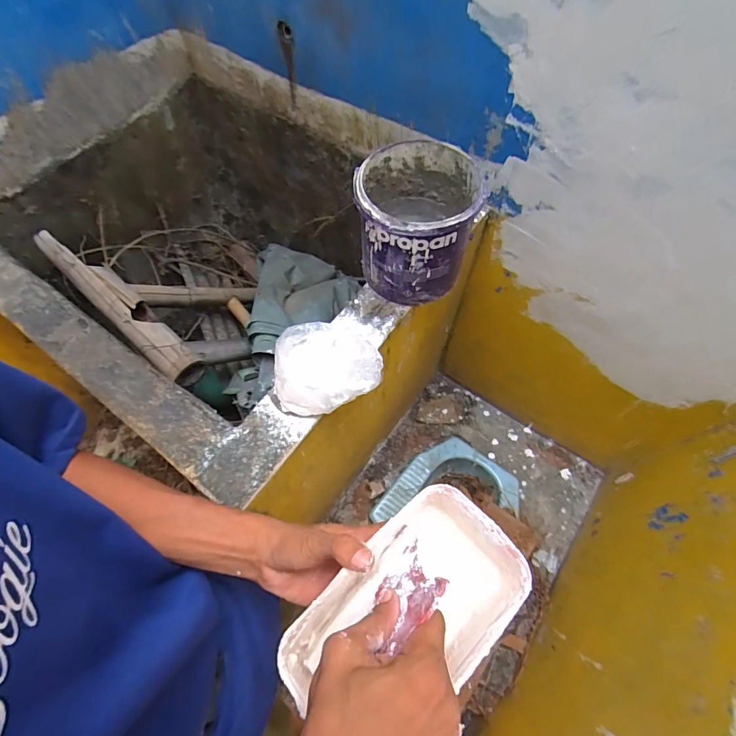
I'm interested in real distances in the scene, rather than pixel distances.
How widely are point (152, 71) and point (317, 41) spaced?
16.28 inches

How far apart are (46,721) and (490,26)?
2.881ft

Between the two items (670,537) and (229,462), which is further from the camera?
(670,537)

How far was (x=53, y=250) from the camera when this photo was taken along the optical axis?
2.912 ft

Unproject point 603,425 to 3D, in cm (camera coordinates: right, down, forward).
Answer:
(65.4, 15.9, 115.1)

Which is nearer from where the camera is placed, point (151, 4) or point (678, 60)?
point (678, 60)

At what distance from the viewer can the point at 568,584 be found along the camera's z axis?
112.3 cm

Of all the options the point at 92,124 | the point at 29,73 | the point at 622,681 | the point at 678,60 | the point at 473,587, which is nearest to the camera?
the point at 473,587

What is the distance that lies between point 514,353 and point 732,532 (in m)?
0.61

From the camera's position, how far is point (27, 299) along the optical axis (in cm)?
75.1

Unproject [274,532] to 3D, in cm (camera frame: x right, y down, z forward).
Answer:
(-8.2, 14.4, 36.3)

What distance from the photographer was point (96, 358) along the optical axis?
2.280ft

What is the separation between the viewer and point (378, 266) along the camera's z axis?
675mm

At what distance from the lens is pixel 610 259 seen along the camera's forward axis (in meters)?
0.75

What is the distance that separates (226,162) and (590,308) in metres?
1.10

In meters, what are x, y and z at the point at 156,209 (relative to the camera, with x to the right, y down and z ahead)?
(-0.581, -0.435, 1.139)

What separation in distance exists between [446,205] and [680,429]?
30.59 inches

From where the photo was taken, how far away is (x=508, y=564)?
361 mm

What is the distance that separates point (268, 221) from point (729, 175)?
119.3 cm

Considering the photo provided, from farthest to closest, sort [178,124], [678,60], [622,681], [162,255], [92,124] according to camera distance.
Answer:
[162,255], [178,124], [92,124], [622,681], [678,60]

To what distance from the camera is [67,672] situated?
0.25m

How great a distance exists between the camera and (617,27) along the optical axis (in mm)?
515
